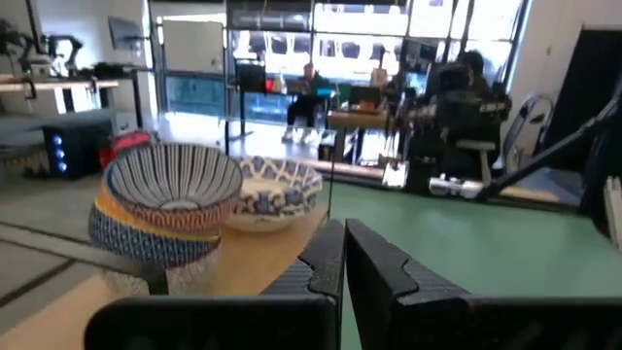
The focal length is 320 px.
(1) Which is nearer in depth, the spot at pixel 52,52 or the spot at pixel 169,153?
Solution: spot at pixel 169,153
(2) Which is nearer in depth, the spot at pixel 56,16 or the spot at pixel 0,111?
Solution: spot at pixel 0,111
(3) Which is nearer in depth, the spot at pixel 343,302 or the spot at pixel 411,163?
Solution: spot at pixel 343,302
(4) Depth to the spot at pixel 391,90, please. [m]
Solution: 2.44
